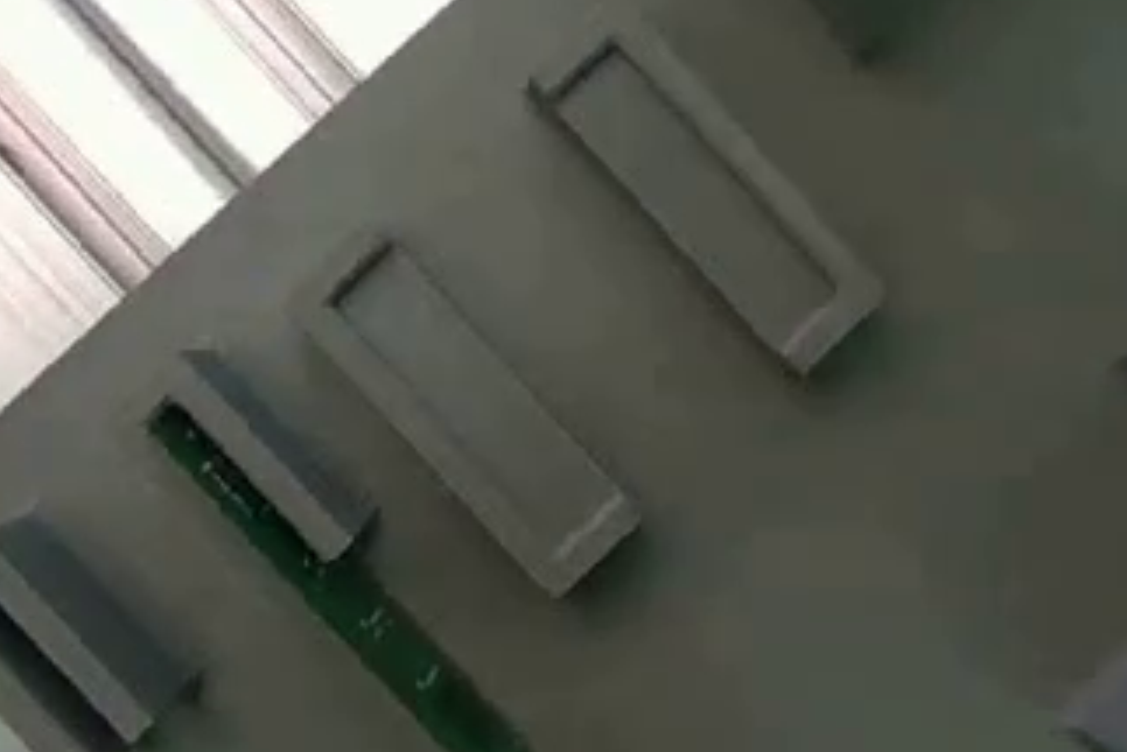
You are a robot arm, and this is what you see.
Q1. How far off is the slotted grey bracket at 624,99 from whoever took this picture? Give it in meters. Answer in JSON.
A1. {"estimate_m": 0.199}

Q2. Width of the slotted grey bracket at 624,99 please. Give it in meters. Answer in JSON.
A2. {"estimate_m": 0.018}

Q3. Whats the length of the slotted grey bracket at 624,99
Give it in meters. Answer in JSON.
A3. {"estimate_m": 0.055}

